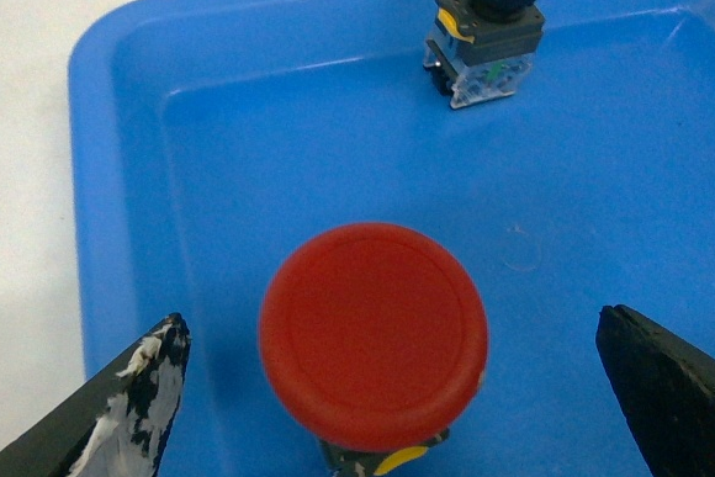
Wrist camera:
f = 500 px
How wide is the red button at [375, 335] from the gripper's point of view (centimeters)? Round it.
Roughly 4 centimeters
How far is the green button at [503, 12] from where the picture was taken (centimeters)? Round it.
Roughly 18 centimeters
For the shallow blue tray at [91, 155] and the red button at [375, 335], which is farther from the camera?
The shallow blue tray
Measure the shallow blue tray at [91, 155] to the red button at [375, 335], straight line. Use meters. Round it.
Roughly 0.11 meters
